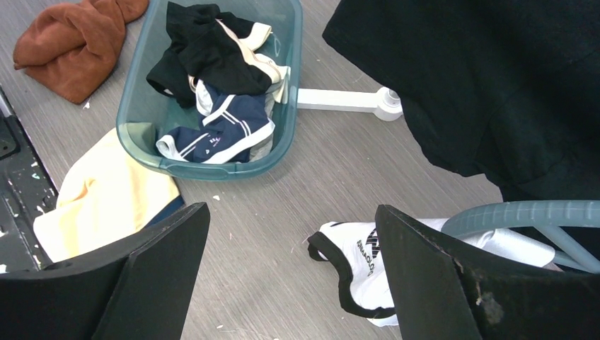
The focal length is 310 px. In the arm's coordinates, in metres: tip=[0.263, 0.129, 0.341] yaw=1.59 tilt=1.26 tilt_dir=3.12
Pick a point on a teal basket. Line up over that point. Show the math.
Teal basket: at (146, 108)
Where the gripper would land: (270, 269)
Error right in the picture ≈ -0.201 m
Error up in the picture ≈ 0.237 m
Picture right, in the arm's axes = (cos(yaw), sin(yaw)) = (cos(1.59), sin(1.59)) = (-0.019, 1.000)
Picture up, in the arm's axes = (-sin(yaw), cos(yaw)) = (-1.000, -0.019)
Move = error right · picture right + error up · picture up = -0.201 · (-0.019, 1.000) + 0.237 · (-1.000, -0.019) = (-0.233, -0.206) m
Target = tip + move = (0.263, 0.129) + (-0.233, -0.206) = (0.030, -0.077) m
Length of the move = √((-0.233)² + (-0.206)²) = 0.311 m
Lined up before moving (within 0.02 m)? 0.311 ≥ 0.02, so no
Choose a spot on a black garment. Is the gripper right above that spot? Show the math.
Black garment: at (203, 56)
Where the gripper would land: (270, 269)
Error right in the picture ≈ -0.112 m
Error up in the picture ≈ 0.300 m
Picture right, in the arm's axes = (cos(yaw), sin(yaw)) = (cos(1.59), sin(1.59)) = (-0.019, 1.000)
Picture up, in the arm's axes = (-sin(yaw), cos(yaw)) = (-1.000, -0.019)
Move = error right · picture right + error up · picture up = -0.112 · (-0.019, 1.000) + 0.300 · (-1.000, -0.019) = (-0.298, -0.118) m
Target = tip + move = (0.263, 0.129) + (-0.298, -0.118) = (-0.035, 0.011) m
Length of the move = √((-0.298)² + (-0.118)²) = 0.321 m
Lined up (within 0.02 m)? 0.321 ≥ 0.02, so no
